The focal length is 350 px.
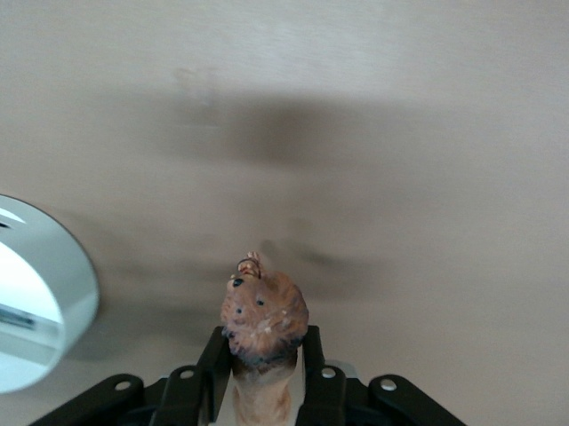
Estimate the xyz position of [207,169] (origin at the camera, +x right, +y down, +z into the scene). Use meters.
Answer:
(-0.045, -0.027, 0.195)

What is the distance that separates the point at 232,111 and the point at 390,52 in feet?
0.283

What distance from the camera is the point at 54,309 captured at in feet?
0.615

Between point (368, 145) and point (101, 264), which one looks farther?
point (101, 264)

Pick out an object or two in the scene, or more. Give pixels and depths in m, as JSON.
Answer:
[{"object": "lion statue", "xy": [264, 318], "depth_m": 0.123}]

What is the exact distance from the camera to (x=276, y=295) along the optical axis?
13.0 cm

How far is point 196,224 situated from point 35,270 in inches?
3.37

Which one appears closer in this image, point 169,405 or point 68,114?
point 169,405

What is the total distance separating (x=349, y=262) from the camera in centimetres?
21.5

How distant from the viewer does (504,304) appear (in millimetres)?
225

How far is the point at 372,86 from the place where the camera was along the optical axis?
0.178 m

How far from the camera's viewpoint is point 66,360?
247 mm

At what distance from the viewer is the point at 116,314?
0.761 feet

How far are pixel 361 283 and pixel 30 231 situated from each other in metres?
0.196

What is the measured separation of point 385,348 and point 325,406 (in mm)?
161

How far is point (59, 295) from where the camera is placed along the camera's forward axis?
188 millimetres

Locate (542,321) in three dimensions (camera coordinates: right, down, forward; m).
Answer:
(0.171, 0.071, 0.229)

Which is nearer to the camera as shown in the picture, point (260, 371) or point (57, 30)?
point (260, 371)
